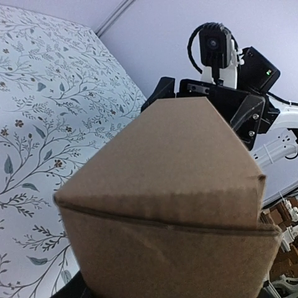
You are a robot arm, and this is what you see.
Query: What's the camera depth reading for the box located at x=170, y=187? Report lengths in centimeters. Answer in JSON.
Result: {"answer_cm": 5}
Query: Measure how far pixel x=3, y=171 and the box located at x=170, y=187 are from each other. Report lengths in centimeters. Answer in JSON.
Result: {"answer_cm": 29}
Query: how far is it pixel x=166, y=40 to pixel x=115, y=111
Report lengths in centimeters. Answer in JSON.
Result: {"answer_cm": 41}
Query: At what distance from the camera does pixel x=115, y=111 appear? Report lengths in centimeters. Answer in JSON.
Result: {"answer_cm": 57}
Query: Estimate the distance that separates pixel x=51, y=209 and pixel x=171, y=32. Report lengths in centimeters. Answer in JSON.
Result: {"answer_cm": 75}
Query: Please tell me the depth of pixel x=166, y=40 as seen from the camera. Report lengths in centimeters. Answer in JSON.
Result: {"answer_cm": 76}
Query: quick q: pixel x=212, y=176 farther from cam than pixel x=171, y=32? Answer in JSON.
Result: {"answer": false}
